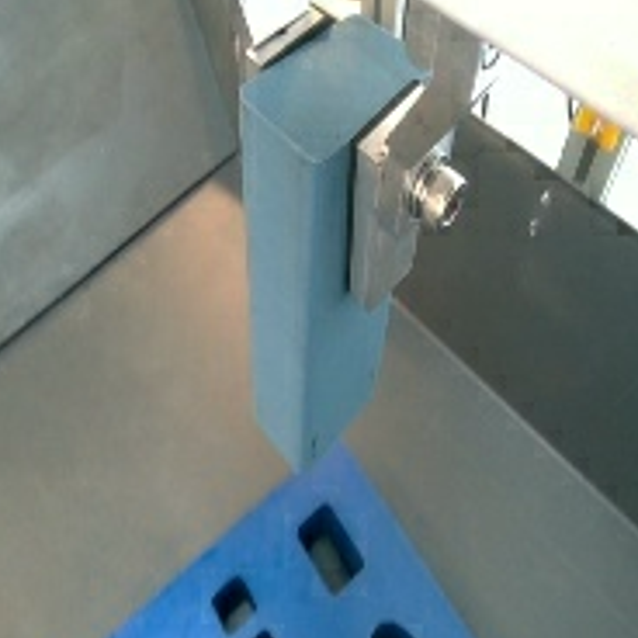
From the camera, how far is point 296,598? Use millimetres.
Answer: About 344 millimetres.
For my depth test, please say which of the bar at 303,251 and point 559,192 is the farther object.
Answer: Looks like point 559,192.
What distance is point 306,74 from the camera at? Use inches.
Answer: I'd say 5.0 inches.
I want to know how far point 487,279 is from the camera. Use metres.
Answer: Around 0.445 metres.
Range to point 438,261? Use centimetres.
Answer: Point 438,261 sits about 47.4 centimetres away.
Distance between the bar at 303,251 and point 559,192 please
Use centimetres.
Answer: That's roughly 31.3 centimetres.
